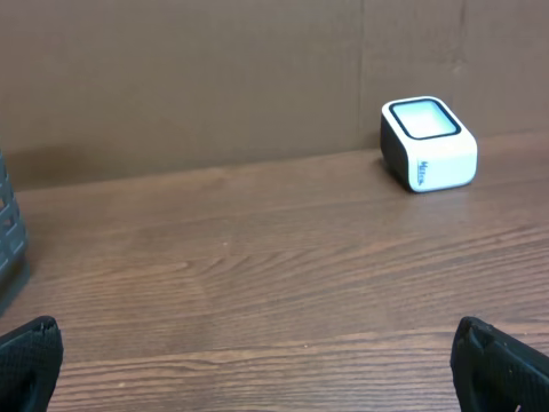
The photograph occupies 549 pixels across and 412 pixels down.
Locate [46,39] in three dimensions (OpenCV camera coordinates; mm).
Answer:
(-330, -241, 513)

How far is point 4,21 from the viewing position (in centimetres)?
50.0

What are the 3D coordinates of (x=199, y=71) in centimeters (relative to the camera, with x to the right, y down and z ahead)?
(-11.2, -20.1, 54.8)

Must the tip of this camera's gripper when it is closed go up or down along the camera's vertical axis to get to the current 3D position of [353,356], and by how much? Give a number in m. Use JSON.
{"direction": "down", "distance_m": 0.080}

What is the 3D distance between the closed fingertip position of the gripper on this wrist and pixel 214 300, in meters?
0.263

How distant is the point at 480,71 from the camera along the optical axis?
0.582 meters

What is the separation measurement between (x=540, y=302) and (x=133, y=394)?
332 mm

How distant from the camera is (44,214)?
53.2 cm

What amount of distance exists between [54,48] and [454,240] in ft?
1.927

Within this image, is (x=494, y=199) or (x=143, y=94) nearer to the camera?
(x=494, y=199)

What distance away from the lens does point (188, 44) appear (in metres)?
0.527

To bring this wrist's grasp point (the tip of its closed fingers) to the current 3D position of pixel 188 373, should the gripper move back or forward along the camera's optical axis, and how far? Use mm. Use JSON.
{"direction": "forward", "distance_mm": 186}

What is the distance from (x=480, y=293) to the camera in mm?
330

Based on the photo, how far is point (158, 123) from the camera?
58.3 cm

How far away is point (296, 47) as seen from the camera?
1.779 ft

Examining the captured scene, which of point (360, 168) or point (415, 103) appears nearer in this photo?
point (415, 103)

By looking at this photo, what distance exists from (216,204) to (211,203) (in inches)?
0.40

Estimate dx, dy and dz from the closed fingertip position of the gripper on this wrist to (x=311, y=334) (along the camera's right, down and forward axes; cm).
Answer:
(3.7, 7.1, 20.9)

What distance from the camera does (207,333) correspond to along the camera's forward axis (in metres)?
0.313

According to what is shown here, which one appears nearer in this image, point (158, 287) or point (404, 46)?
point (158, 287)

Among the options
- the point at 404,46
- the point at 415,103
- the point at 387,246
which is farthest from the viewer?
the point at 404,46

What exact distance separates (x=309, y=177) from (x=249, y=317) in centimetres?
27.7

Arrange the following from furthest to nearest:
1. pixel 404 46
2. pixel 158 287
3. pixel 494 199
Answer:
pixel 404 46 → pixel 494 199 → pixel 158 287

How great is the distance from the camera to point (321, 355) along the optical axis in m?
0.286

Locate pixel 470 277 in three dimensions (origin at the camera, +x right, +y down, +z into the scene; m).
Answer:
(0.177, 0.065, 0.347)

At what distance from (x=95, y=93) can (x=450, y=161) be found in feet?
1.679

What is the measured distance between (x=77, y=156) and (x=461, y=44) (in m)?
0.625
